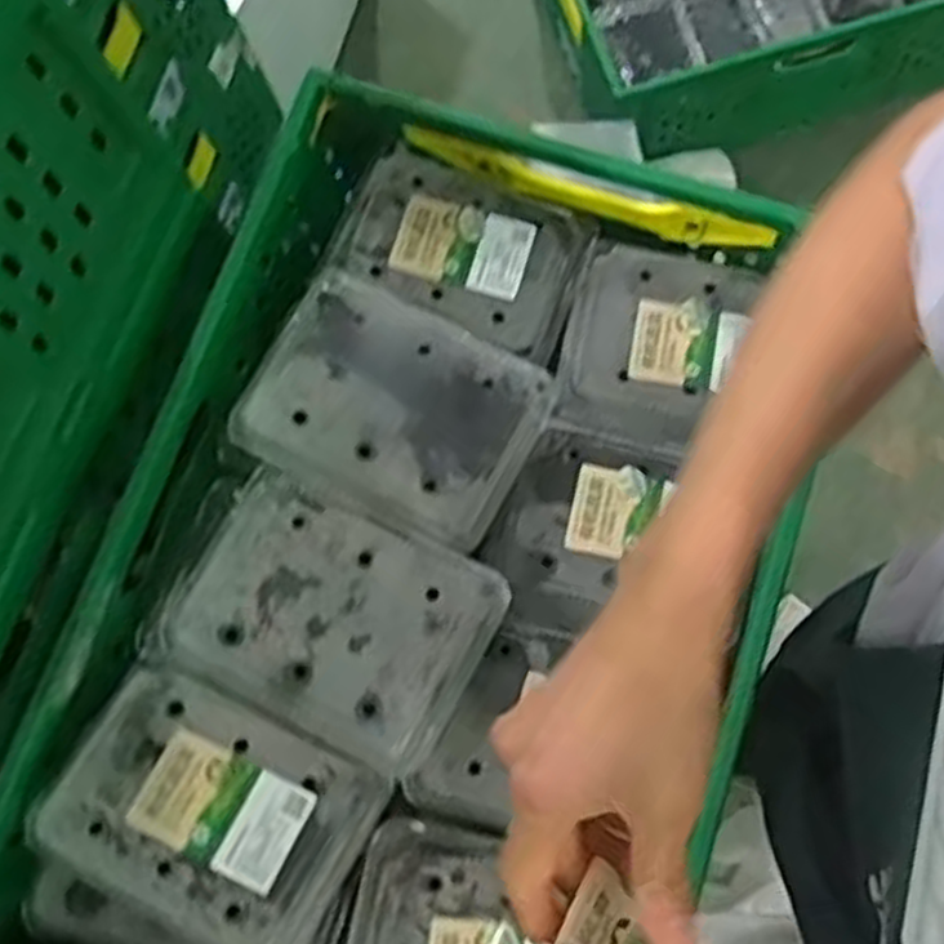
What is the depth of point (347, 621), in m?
0.58
